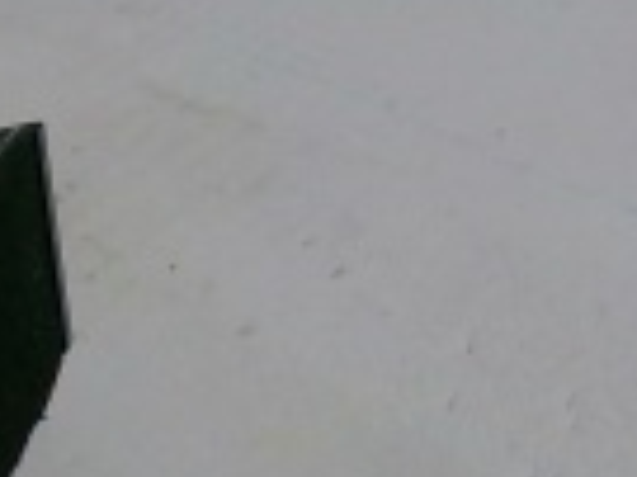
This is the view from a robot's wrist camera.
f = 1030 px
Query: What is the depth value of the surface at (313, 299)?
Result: 0.268 m.
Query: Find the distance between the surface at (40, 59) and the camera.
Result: 0.360 m.
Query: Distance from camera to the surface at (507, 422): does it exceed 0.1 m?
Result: Yes.
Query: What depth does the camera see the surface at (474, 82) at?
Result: 0.354 m.
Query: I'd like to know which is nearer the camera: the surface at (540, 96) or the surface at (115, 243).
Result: The surface at (115, 243).
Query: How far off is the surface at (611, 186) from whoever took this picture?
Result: 0.309 m.
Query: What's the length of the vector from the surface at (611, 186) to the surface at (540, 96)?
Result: 0.053 m.
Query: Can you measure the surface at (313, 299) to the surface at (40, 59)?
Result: 0.155 m.
